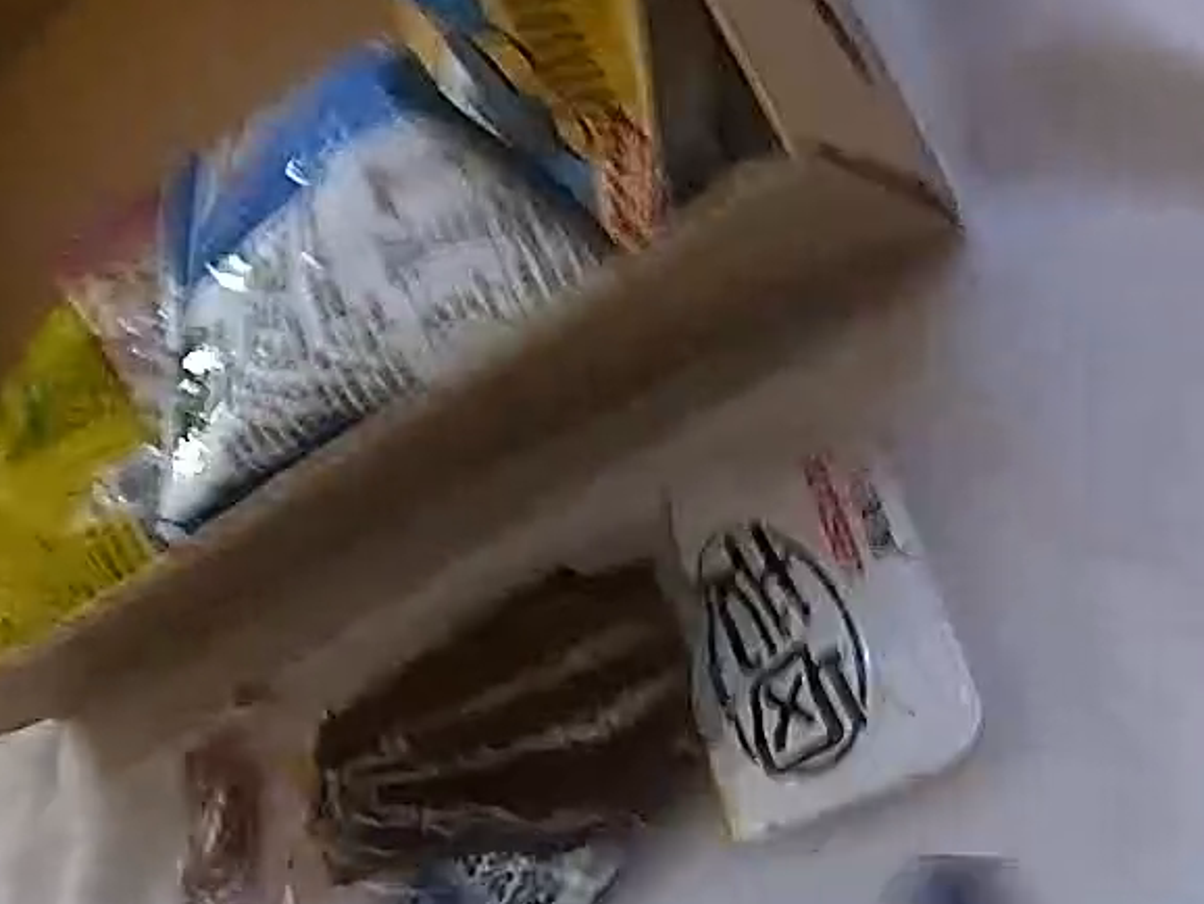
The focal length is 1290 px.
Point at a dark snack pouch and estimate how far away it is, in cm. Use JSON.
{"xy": [517, 721], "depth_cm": 23.2}
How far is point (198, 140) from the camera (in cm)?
28.7
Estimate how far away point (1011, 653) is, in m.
0.189
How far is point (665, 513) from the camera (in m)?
0.231
